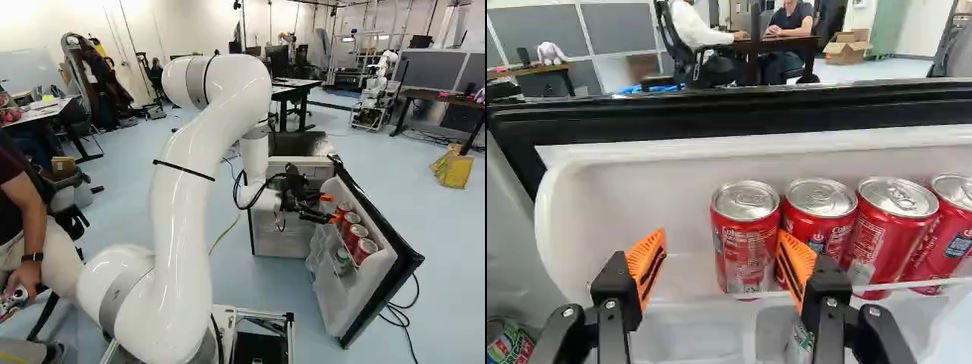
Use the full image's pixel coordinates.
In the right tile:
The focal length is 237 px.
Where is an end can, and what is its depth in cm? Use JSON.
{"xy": [746, 240], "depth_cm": 17.8}
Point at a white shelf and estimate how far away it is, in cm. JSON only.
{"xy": [613, 192], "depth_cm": 21.2}
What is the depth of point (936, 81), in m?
0.17
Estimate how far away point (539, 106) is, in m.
0.17
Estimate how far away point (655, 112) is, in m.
0.17
